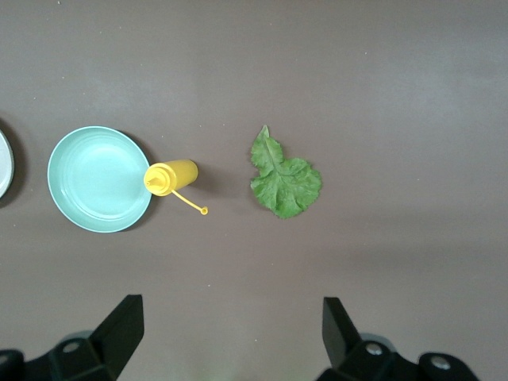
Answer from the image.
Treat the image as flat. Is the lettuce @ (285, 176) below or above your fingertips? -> above
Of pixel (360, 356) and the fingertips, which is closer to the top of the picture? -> the fingertips
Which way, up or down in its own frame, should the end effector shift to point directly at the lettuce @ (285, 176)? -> up
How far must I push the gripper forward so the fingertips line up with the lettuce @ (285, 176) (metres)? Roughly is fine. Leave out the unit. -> 0.41
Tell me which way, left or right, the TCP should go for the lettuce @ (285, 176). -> right
